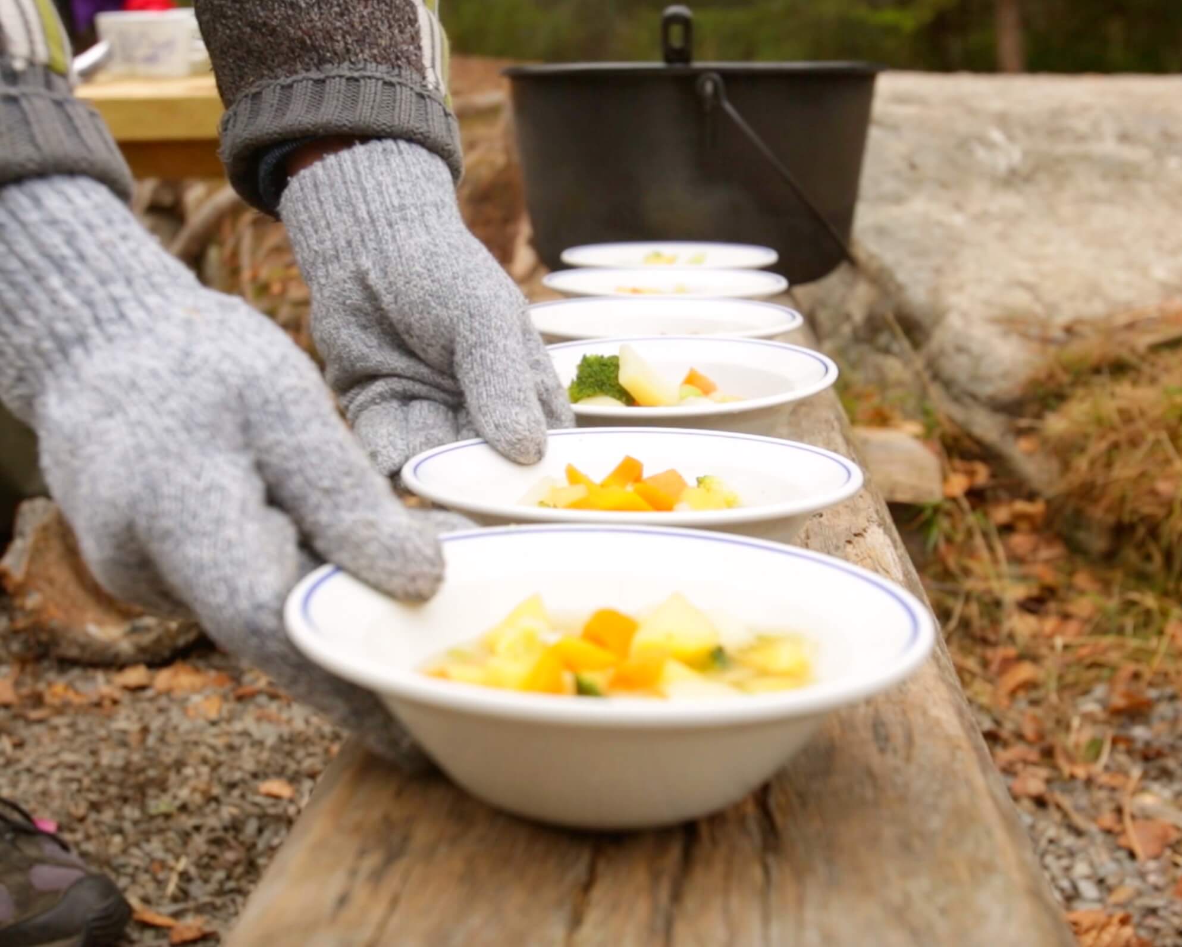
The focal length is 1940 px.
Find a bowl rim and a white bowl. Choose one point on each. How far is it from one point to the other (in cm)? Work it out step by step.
Bowl rim: at (620, 708), depth ≈ 54.4 cm
White bowl: at (611, 733), depth ≈ 55.7 cm
Gap in the image plane ≈ 0.9 cm
Depth gap = 55.7 - 54.4 = 1.3 cm
Straight-line distance = √(gap in the image plane² + depth gap²) = √(0.9² + 1.3²) = 1.6 cm
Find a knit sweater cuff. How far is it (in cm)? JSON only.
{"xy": [335, 116], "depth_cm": 85.5}
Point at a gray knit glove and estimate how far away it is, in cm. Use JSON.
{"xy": [415, 309], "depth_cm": 81.9}
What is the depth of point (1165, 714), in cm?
137.0
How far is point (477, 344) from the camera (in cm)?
79.9
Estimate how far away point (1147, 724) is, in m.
1.361
